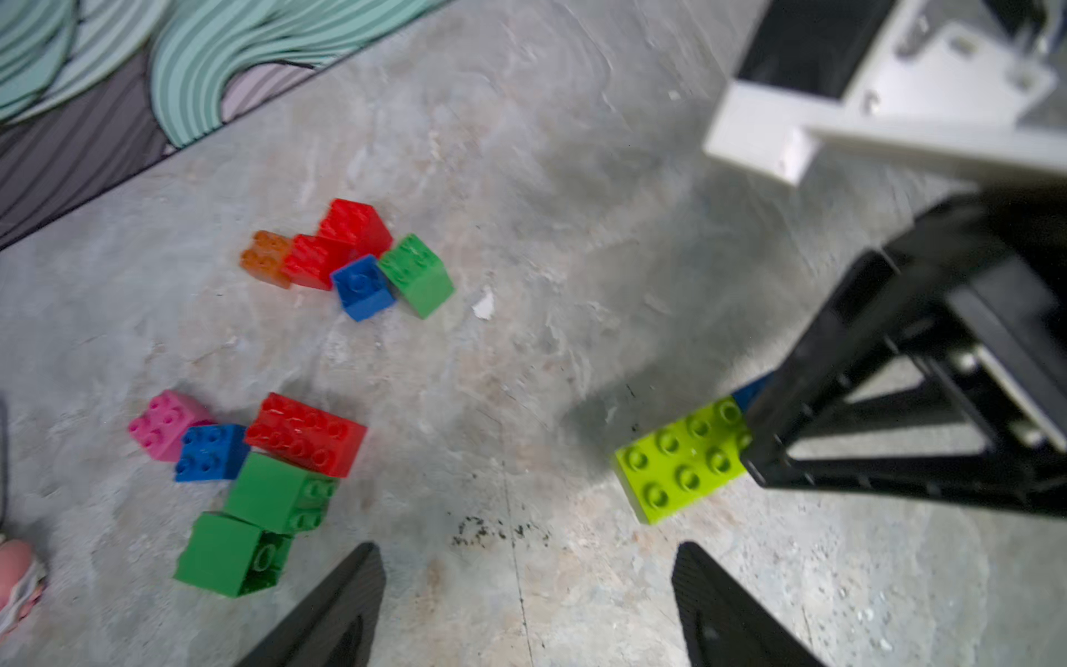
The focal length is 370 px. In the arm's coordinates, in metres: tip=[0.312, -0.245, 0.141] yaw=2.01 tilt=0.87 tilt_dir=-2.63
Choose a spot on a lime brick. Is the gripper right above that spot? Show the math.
Lime brick: pixel (683, 459)
Spot straight below the gripper: (546, 527)
Gap right in the picture ≈ 0.065 m
Gap up in the picture ≈ 0.028 m
Picture right, in the arm's axes = (cos(yaw), sin(yaw)) = (cos(2.01), sin(2.01)) = (-0.425, 0.905)
Picture up, in the arm's axes = (-sin(yaw), cos(yaw)) = (-0.905, -0.425)
Move = gap right × picture right + gap up × picture up = 0.065 × (-0.425, 0.905) + 0.028 × (-0.905, -0.425) = (-0.053, 0.047) m
Target = tip + move = (0.312, -0.245) + (-0.053, 0.047) = (0.259, -0.198) m
Distance to move = √((-0.053)² + 0.047²) = 0.071 m
Lined up (within 0.02 m)? 0.071 ≥ 0.02, so no
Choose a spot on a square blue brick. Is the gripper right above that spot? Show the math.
Square blue brick: pixel (364, 293)
Spot straight below the gripper: (546, 527)
Gap right in the picture ≈ -0.123 m
Gap up in the picture ≈ 0.141 m
Picture right, in the arm's axes = (cos(yaw), sin(yaw)) = (cos(2.01), sin(2.01)) = (-0.425, 0.905)
Picture up, in the arm's axes = (-sin(yaw), cos(yaw)) = (-0.905, -0.425)
Move = gap right × picture right + gap up × picture up = -0.123 × (-0.425, 0.905) + 0.141 × (-0.905, -0.425) = (-0.075, -0.171) m
Target = tip + move = (0.312, -0.245) + (-0.075, -0.171) = (0.237, -0.416) m
Distance to move = √((-0.075)² + (-0.171)²) = 0.187 m
Lined up (within 0.02 m)? 0.187 ≥ 0.02, so no
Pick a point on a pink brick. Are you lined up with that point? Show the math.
Pink brick: pixel (157, 429)
Spot straight below the gripper: (546, 527)
Gap right in the picture ≈ -0.249 m
Gap up in the picture ≈ 0.055 m
Picture right, in the arm's axes = (cos(yaw), sin(yaw)) = (cos(2.01), sin(2.01)) = (-0.425, 0.905)
Picture up, in the arm's axes = (-sin(yaw), cos(yaw)) = (-0.905, -0.425)
Move = gap right × picture right + gap up × picture up = -0.249 × (-0.425, 0.905) + 0.055 × (-0.905, -0.425) = (0.056, -0.249) m
Target = tip + move = (0.312, -0.245) + (0.056, -0.249) = (0.368, -0.494) m
Distance to move = √(0.056² + (-0.249)²) = 0.255 m
Lined up (within 0.02 m)? 0.255 ≥ 0.02, so no
